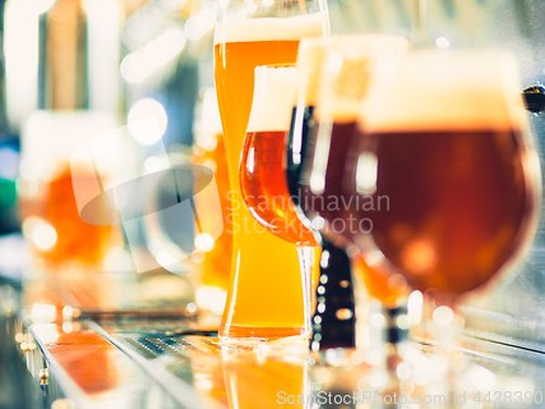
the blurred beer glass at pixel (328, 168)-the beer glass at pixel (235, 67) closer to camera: The blurred beer glass.
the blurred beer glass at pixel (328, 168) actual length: 18 cm.
